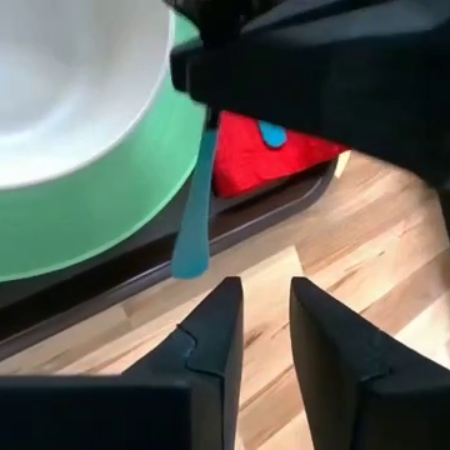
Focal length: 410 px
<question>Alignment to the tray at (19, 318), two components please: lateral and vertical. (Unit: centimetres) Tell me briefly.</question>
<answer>12.7 cm left and 6.5 cm down.</answer>
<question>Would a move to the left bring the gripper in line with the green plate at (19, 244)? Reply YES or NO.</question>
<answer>YES</answer>
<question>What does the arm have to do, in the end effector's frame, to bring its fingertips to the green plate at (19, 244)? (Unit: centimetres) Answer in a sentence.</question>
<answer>The gripper should go 12.0 cm left, 2.2 cm down and 9.3 cm forward.</answer>
